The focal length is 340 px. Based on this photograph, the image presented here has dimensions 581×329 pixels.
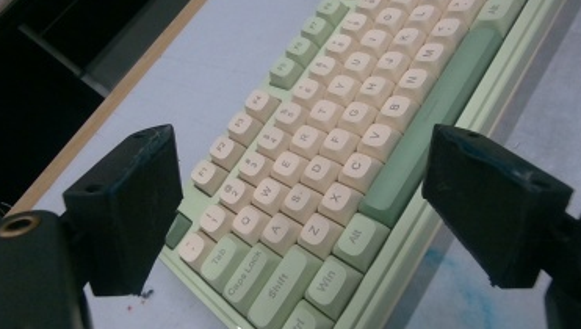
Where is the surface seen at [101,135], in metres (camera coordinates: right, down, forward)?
(-0.215, -0.033, 0.381)

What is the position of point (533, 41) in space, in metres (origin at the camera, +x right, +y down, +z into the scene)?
(0.124, -0.063, 0.175)

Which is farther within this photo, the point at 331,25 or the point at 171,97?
the point at 171,97

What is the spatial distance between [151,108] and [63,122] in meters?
1.419

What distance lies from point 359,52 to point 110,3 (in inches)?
62.84

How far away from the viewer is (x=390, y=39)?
8.12 inches

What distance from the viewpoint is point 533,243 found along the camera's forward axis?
0.071m

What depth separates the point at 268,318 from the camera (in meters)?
0.147

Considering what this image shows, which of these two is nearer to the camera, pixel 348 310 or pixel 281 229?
pixel 348 310

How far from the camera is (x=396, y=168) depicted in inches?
6.26

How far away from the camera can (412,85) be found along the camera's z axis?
0.178m

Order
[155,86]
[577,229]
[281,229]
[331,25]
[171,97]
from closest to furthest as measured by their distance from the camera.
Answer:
[577,229], [281,229], [331,25], [171,97], [155,86]

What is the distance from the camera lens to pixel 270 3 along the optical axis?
1.172 feet

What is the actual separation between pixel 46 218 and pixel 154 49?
1.513 ft

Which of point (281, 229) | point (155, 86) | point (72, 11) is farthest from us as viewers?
point (72, 11)

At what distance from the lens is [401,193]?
0.154 metres

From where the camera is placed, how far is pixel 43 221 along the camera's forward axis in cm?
6.7

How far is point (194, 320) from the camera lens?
19.9 cm

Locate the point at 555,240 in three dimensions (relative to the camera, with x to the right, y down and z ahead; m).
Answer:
(0.054, 0.015, 0.069)

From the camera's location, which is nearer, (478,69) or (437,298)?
(437,298)

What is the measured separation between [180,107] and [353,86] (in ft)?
0.650

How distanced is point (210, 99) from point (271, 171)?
15.4 cm
